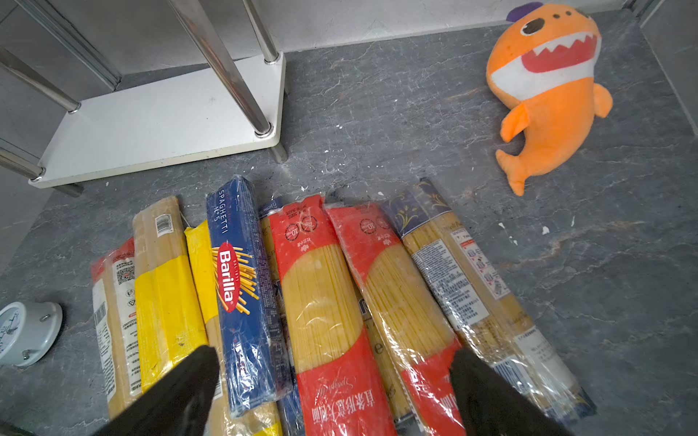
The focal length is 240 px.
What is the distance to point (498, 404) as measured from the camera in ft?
0.219

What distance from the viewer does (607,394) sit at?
0.773 ft

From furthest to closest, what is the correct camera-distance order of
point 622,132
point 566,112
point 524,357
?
point 622,132 → point 566,112 → point 524,357

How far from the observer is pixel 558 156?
298 millimetres

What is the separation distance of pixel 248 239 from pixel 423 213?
224mm

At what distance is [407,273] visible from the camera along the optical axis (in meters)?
0.276

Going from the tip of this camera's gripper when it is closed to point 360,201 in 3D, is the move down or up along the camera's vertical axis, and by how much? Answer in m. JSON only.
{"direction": "up", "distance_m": 0.073}

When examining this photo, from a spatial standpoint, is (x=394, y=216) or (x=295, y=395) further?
(x=394, y=216)

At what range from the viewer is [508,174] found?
323mm

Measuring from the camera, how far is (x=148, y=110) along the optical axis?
1.527 feet

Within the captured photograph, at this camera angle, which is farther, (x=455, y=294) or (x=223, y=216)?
(x=223, y=216)

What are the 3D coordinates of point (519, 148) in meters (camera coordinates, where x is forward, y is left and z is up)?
(0.348, -0.264, 0.092)

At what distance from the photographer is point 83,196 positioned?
0.511 meters

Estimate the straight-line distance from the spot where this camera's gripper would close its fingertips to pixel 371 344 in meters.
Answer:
0.178

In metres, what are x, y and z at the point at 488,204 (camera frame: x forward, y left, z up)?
(0.328, -0.208, 0.016)

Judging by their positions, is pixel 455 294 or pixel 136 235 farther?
pixel 136 235

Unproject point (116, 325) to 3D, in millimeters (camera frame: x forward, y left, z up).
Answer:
(336, 297, -139)

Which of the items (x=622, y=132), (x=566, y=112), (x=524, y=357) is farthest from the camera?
(x=622, y=132)

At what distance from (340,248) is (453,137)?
0.815 feet

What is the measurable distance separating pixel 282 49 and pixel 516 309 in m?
0.634

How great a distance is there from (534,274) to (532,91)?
0.217 meters

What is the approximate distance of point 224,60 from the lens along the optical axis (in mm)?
283

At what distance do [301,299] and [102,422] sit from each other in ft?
1.069

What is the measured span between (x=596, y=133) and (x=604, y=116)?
1.06 inches

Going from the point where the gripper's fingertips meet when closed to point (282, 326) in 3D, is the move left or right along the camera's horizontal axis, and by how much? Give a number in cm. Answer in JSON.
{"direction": "left", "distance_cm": 6.0}

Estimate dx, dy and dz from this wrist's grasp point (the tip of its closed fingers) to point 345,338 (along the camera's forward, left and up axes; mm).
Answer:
(151, -13, -63)

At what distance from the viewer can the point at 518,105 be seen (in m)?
0.329
